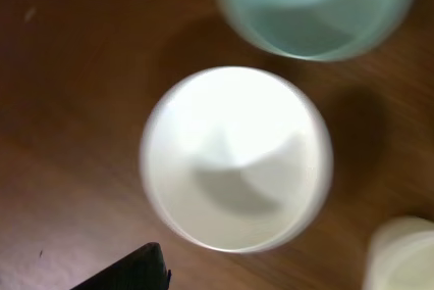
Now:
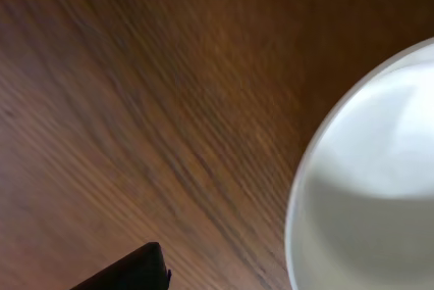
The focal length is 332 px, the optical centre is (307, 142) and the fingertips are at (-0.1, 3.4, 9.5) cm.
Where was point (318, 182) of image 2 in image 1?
[200, 172]
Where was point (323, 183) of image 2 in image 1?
[203, 172]
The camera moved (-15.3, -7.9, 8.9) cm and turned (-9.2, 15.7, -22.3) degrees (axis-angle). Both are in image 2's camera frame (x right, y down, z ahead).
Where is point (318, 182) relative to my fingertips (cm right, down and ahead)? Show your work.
Match in image 1: (200, 172)
Lens distortion: small
Corrected for the turn = (200, 172) rotated by (9.2, -15.7, 22.3) degrees = (94, 51)
Disparity in x = 94 − 318 = -224 px
Pixels from centre = 94 − 307 = -213 px
Depth = (focal length × move right − pixels from centre × move ahead) / disparity = (332 × (-15.3) − (-213) × 8.9) / (-224) = (-5079.6 − (-1895.7)) / (-224) = -3183.9 / (-224) = 14.2 cm
Right of the camera = (x − centre x) × depth / focal length = (318 − 307) × 14.2 / 332 = 0.5 cm
Down from the camera = (y − centre y) × depth / focal length = (182 − 142) × 14.2 / 332 = 1.7 cm
Offset = (right, down, depth) − fingertips = (0.5, 1.7, 14.2) − (-0.1, 3.4, 9.5) = (0.6, -1.7, 4.7) cm
Between the fingers? no
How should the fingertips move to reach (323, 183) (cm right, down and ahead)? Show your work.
Match in image 1: (203, 172)
Lens distortion: small
Corrected for the turn = (203, 172) rotated by (9.2, -15.7, 22.3) degrees = (98, 53)
Disparity in x = 98 − 323 = -225 px
Pixels from centre = 98 − 307 = -209 px
Depth = (focal length × move right − pixels from centre × move ahead) / disparity = (332 × (-15.3) − (-209) × 8.9) / (-225) = (-5079.6 − (-1860.1)) / (-225) = -3219.5 / (-225) = 14.3 cm
Right of the camera = (x − centre x) × depth / focal length = (323 − 307) × 14.3 / 332 = 0.7 cm
Down from the camera = (y − centre y) × depth / focal length = (183 − 142) × 14.3 / 332 = 1.8 cm
Offset = (right, down, depth) − fingertips = (0.7, 1.8, 14.3) − (-0.1, 3.4, 9.5) = (0.8, -1.6, 4.8) cm
Between the fingers? no
